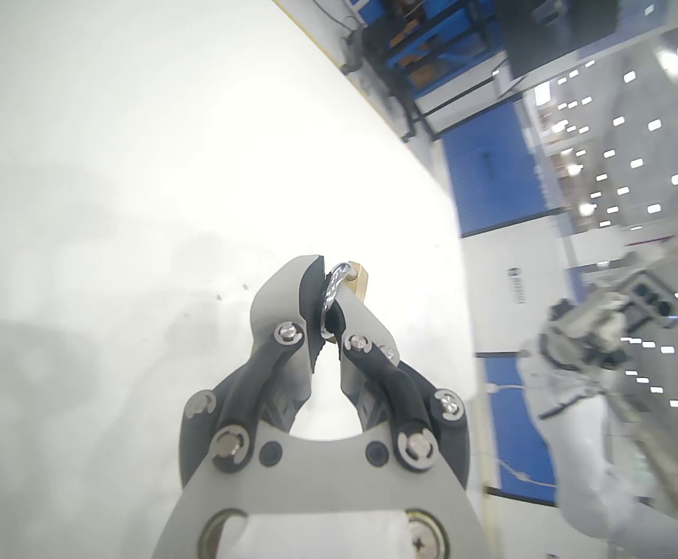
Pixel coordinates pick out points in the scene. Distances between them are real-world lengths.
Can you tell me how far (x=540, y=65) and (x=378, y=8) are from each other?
155.7 cm

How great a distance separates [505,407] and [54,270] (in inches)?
142.56

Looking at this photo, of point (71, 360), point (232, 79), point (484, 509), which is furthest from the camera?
point (484, 509)

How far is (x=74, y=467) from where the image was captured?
11.2 centimetres

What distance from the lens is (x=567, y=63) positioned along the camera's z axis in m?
2.387

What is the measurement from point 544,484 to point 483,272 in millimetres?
2270

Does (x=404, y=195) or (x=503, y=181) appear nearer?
(x=404, y=195)

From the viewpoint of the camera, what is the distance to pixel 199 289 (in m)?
0.176

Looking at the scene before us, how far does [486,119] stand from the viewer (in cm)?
306.8

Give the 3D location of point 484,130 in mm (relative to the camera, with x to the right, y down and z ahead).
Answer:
(1963, -1867, 3074)

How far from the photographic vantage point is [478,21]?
1712 mm

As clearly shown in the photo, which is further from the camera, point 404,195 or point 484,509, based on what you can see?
point 484,509

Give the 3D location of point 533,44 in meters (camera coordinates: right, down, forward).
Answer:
(1.595, -1.829, 1.763)

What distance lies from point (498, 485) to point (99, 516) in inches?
150.78

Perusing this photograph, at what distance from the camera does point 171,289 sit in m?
0.162

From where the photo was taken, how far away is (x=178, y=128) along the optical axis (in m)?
0.178

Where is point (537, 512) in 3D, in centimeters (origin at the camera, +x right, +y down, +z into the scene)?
(212.0, 238.1, 229.9)

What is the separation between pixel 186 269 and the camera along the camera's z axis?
0.560 feet

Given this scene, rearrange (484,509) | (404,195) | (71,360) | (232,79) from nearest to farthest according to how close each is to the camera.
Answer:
(71,360)
(232,79)
(404,195)
(484,509)

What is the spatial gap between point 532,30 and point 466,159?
1607mm

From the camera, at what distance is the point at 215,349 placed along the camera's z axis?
17.8 centimetres

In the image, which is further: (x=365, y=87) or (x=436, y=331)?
(x=365, y=87)

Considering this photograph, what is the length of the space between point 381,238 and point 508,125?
3704mm
